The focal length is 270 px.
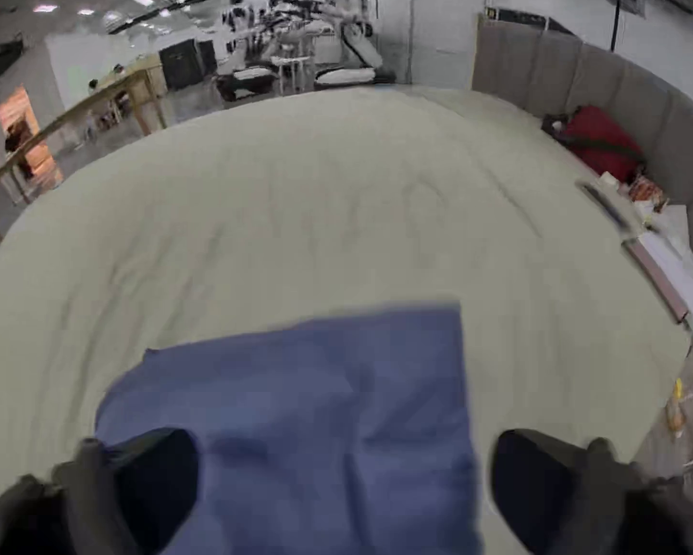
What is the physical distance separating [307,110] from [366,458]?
730 millimetres

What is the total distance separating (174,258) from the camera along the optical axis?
0.256 meters

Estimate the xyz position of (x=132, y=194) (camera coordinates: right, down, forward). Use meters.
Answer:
(-0.388, -0.161, 0.387)

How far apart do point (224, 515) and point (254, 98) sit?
12.261 feet

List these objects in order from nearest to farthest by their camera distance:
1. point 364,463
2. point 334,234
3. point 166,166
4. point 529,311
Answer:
1. point 364,463
2. point 529,311
3. point 334,234
4. point 166,166

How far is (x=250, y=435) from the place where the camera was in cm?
13.7

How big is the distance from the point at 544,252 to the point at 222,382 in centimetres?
33.5

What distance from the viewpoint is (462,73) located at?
202.4 cm

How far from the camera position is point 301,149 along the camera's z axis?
0.423 m

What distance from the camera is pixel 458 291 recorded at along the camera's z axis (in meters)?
0.220

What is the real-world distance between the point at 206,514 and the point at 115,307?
0.720ft

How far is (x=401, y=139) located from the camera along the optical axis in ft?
1.481

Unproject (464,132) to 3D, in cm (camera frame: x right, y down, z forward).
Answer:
(25.0, -31.2, 50.0)

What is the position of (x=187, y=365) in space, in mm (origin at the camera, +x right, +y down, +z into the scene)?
(-115, 61, 169)

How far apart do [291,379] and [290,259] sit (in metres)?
0.119

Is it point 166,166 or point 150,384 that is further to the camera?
point 166,166

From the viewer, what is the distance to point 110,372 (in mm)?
167

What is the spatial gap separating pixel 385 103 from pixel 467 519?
2.737ft

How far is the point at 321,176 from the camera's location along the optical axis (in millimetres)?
351

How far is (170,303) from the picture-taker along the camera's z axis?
21.6cm

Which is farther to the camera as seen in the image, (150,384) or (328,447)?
(150,384)

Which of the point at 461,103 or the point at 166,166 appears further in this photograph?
the point at 461,103

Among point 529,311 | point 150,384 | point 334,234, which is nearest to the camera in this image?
point 150,384
